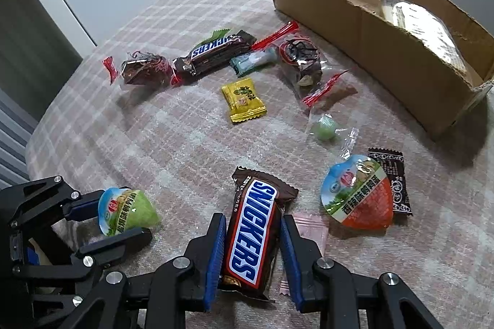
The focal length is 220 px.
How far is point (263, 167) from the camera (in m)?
0.149
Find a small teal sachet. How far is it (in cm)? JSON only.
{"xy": [254, 62], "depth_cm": 19.3}
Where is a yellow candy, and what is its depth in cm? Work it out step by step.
Pixel: (243, 100)
Opposite edges: (227, 105), (257, 95)
Apparent span = √((257 − 227)² + (105 − 95)²) = 32 px
Physical span ≈ 2.4 cm
Distance = focal length × physical span / apparent span = 220 × 2.4 / 32 = 16.5 cm
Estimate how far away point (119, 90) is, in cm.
22.4
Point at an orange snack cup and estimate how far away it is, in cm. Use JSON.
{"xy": [359, 194], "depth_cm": 11.1}
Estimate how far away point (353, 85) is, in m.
0.169
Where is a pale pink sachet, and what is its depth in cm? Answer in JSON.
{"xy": [312, 228], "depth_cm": 12.4}
